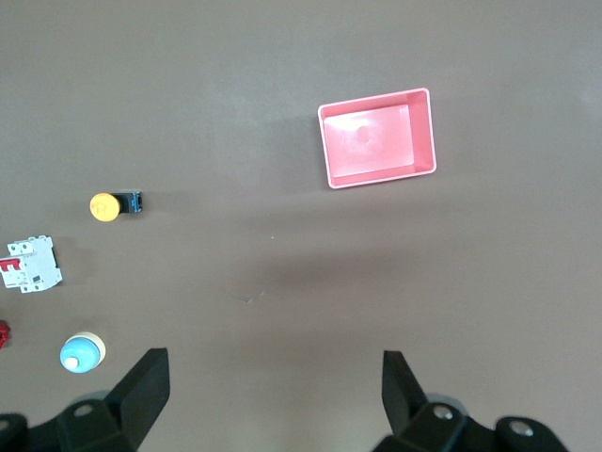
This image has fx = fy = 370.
The yellow button vs the pink bin near x=377, y=138: smaller in real life is the yellow button.
The photo shows the yellow button, relative to the pink bin near x=377, y=138, on the left.
The vertical direction in the picture that takes the yellow button to the pink bin near x=377, y=138 is up.
